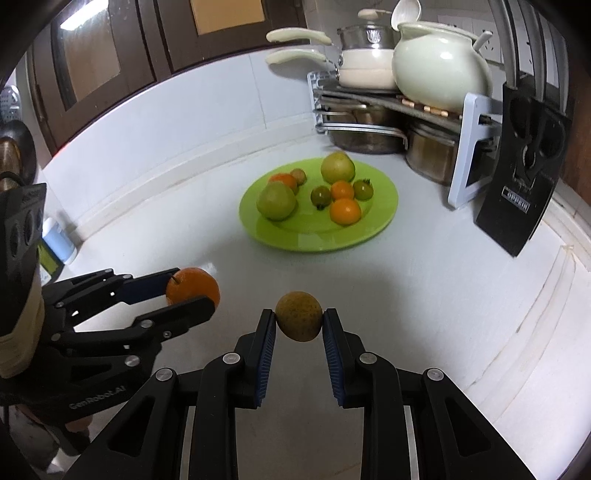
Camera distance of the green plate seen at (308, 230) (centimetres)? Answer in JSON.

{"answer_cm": 27.4}

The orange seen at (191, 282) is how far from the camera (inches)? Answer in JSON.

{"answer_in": 5.4}

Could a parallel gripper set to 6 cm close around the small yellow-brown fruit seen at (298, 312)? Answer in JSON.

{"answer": true}

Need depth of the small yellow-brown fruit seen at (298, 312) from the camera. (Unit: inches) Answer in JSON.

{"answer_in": 4.4}

